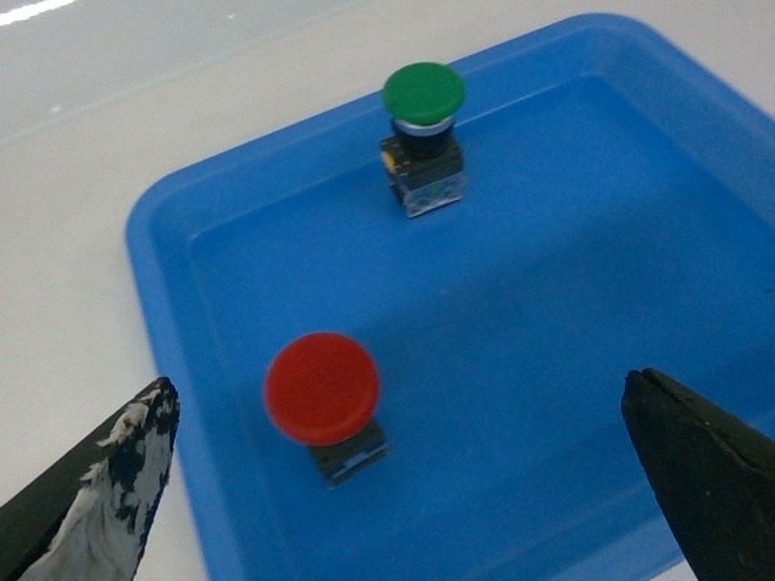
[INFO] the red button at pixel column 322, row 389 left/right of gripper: Left
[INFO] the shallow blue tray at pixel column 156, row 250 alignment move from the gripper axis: Left by 11.3 centimeters and down by 6.3 centimeters
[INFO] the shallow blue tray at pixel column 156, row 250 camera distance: 27.7 centimeters
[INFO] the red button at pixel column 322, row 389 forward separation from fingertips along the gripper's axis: 5.8 centimeters
